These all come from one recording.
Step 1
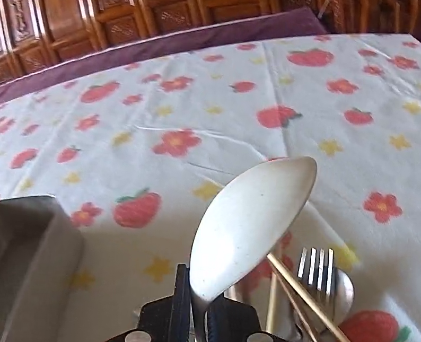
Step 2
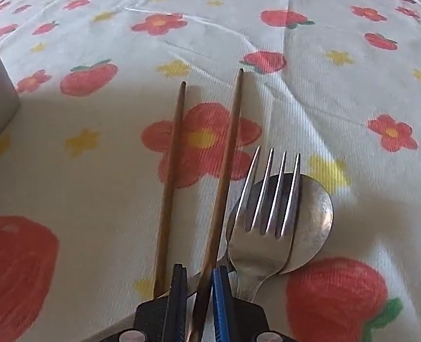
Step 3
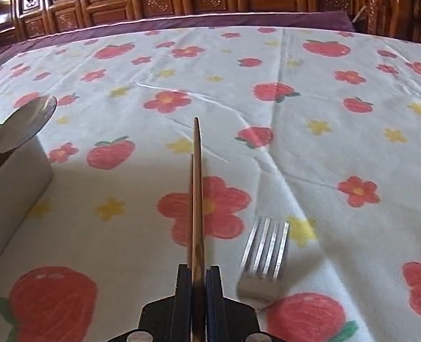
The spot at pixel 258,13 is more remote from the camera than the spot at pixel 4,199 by 0.86 m.
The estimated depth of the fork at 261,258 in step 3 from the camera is 0.20 m.
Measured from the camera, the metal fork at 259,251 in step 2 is 0.14 m away.
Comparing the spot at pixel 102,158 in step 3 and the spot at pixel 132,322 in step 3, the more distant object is the spot at pixel 102,158 in step 3.
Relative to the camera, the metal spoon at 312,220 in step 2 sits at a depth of 0.14 m.
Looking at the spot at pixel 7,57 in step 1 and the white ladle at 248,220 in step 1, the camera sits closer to the white ladle at 248,220 in step 1.
